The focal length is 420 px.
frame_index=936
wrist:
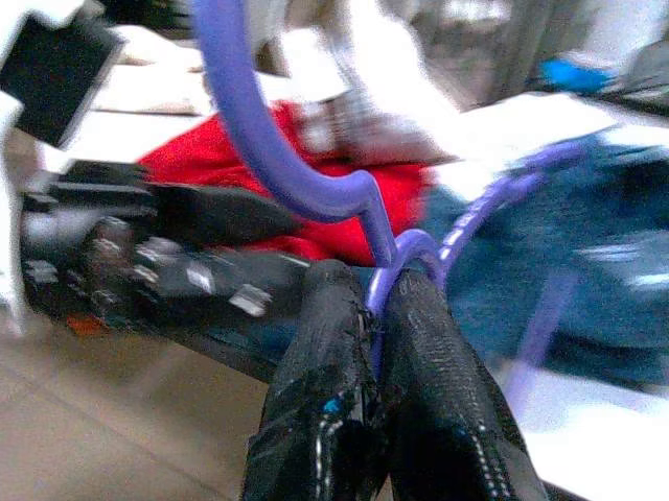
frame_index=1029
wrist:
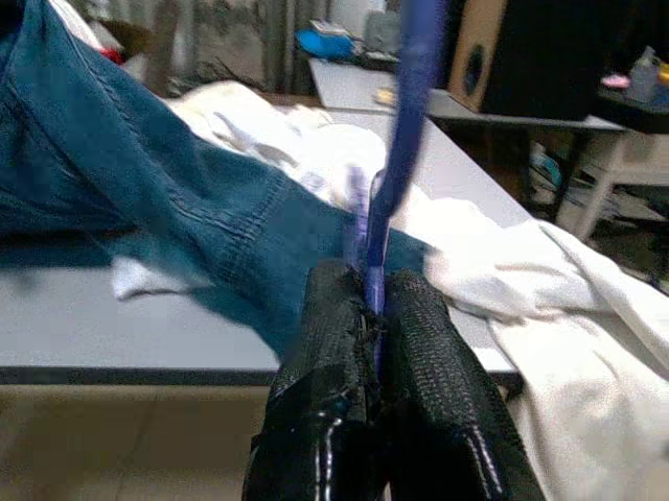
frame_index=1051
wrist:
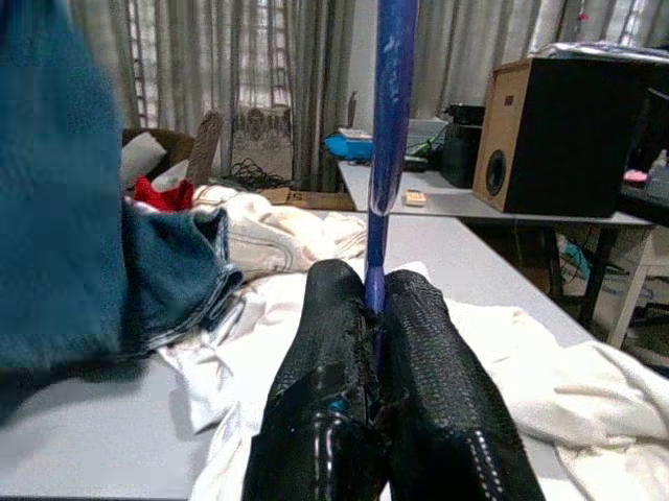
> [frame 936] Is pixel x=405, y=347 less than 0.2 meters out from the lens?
yes
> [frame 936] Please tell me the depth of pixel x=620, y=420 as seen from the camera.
~0.195 meters
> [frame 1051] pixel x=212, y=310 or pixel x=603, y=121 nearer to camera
pixel x=212, y=310
